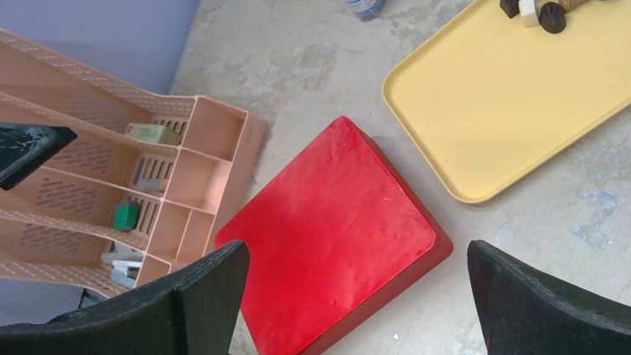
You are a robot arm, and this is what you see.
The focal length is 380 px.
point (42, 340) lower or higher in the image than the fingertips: lower
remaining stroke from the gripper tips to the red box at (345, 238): 0.15 meters
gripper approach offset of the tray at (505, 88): 0.30 meters
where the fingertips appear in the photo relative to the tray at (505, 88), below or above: below
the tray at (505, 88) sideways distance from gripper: 0.17 meters to the right
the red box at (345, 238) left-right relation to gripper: left
